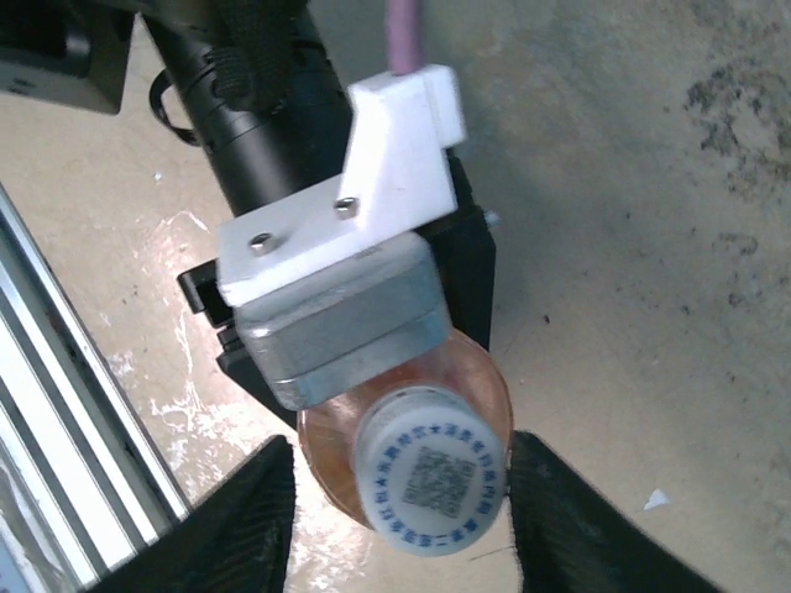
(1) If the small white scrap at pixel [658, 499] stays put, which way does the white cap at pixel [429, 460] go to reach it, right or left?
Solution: Right.
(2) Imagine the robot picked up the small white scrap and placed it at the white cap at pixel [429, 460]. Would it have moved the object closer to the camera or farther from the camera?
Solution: Closer.
